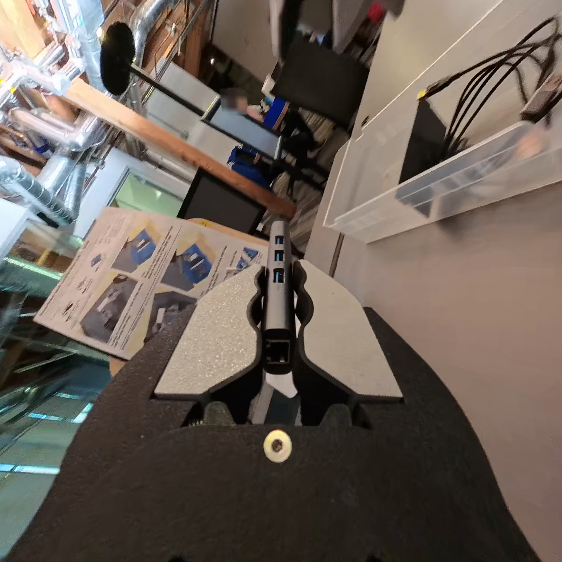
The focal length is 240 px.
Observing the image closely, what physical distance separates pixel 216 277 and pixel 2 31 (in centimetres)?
327.9

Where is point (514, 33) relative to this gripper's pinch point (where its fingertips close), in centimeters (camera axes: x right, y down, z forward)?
(28.5, -29.3, 14.3)

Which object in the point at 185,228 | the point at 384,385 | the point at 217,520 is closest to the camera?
the point at 217,520

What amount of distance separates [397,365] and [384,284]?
1.145ft

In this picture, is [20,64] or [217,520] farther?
[20,64]

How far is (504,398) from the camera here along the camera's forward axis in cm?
21.3

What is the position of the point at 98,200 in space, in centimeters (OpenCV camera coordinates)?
(-266.9, -117.9, 344.8)

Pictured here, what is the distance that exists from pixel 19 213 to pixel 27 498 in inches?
153.53

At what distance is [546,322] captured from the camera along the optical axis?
0.209m

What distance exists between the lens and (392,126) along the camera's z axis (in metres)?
0.438

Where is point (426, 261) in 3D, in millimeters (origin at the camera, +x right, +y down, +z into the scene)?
(210, -28, 339)

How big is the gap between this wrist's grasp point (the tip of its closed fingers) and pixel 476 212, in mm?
311

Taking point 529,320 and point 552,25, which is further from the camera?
point 552,25

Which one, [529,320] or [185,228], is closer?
[529,320]

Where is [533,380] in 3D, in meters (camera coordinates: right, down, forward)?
(0.216, 0.085, 0.201)

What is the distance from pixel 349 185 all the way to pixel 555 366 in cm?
39.5

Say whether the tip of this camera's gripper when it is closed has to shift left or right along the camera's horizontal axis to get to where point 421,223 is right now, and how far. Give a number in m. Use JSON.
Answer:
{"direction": "right", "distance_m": 0.220}

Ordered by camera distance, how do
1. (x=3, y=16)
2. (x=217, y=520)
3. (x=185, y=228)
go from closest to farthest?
1. (x=217, y=520)
2. (x=185, y=228)
3. (x=3, y=16)

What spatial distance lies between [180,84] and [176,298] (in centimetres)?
625.4

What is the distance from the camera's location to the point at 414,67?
641 millimetres

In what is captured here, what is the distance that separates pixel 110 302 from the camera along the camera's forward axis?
17.61 inches

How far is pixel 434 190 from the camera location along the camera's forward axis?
291 mm

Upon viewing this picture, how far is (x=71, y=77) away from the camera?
7.147 feet

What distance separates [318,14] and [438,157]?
0.990 ft

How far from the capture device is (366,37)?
133.79 inches

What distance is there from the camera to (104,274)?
0.475m

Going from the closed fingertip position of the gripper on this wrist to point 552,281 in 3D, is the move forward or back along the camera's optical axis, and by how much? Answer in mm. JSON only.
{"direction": "forward", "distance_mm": 72}
